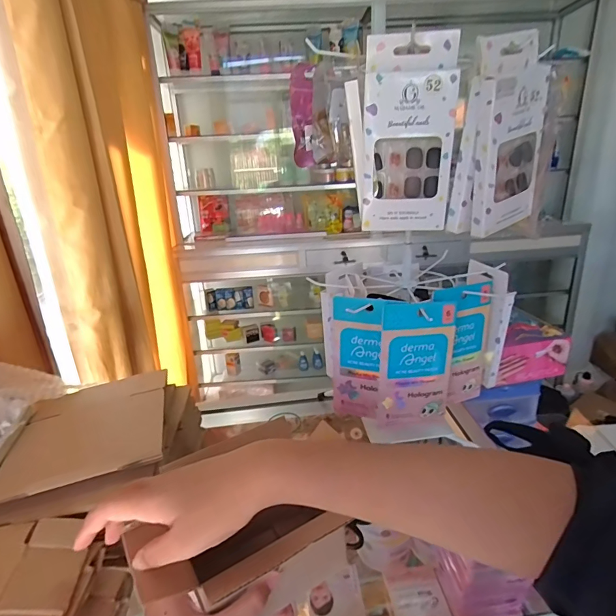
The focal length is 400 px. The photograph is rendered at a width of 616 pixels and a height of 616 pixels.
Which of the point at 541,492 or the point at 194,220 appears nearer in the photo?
the point at 541,492

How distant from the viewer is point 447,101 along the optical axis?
0.300 meters

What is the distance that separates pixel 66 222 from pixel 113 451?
81.6cm

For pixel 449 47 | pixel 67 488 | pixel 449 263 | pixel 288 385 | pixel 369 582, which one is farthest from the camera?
pixel 288 385

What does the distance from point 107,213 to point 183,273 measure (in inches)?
29.62

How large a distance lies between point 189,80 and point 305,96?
163.3 centimetres

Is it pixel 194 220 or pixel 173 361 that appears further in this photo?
pixel 194 220

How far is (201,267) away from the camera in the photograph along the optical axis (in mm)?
1868

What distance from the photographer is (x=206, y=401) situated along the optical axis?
2047 millimetres

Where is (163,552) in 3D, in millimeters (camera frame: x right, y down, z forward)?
(-100, 170, 281)

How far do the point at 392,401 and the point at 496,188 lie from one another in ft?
0.753

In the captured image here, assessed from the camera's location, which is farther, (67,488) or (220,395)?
(220,395)

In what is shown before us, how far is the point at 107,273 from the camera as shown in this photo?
111.2cm

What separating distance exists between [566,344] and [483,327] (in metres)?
0.243

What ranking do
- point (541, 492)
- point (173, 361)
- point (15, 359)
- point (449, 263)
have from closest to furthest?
point (541, 492)
point (15, 359)
point (173, 361)
point (449, 263)

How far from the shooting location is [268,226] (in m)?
1.966

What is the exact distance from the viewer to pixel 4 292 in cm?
72.6

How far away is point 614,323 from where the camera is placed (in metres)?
2.250

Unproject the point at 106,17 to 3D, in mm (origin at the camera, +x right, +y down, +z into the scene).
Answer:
(-580, -835, 1162)

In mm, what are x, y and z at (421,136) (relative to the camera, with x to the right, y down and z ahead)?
(88, -133, 314)

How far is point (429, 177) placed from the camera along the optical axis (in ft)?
1.079

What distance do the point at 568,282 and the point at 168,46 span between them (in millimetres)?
2066

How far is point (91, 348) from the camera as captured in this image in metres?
1.148
